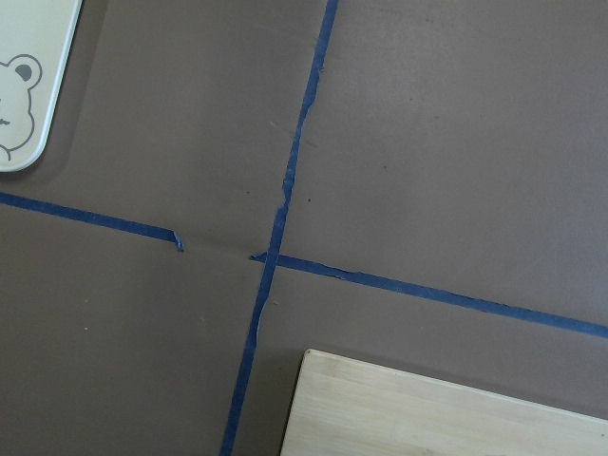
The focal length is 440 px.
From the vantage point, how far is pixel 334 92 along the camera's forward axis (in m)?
0.40

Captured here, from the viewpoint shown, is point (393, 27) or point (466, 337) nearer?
point (466, 337)

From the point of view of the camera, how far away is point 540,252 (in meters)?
0.39

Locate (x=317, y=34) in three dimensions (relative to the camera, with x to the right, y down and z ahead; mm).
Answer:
(12, -179, 409)

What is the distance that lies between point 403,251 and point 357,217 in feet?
0.17

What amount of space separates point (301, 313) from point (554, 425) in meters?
0.23

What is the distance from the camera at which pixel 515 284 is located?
38.6 cm

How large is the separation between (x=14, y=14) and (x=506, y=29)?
0.46 meters

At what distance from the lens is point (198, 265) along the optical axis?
0.39 meters

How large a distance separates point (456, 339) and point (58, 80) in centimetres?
42.3

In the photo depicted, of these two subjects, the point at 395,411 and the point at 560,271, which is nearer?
the point at 395,411

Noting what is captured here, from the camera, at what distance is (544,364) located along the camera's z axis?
37.9cm

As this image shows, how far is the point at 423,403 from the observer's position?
1.193 ft

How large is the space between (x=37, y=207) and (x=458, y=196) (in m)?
0.38

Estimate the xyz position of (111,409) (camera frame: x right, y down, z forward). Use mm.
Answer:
(-166, 157, 375)

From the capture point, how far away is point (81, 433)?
373 mm

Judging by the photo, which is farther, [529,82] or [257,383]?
[529,82]

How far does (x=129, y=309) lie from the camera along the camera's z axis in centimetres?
38.4

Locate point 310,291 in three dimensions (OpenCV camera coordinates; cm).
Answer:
(0.4, 5.7, 38.5)

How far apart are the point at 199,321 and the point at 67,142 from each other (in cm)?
20.1

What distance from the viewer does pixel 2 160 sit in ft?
1.29
